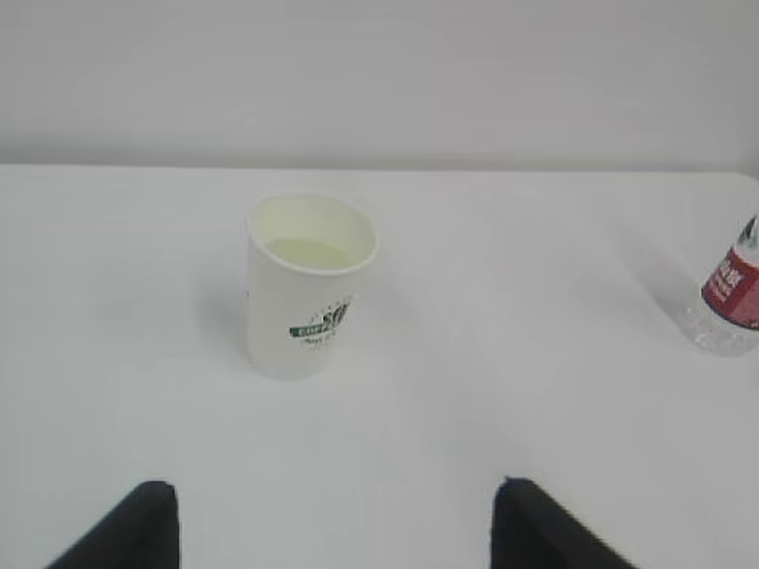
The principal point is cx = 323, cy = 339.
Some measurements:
**xyz of the paper cup relative to the camera, in centimetres, axes x right, y down, z forward.**
-0.8, -6.6, 50.8

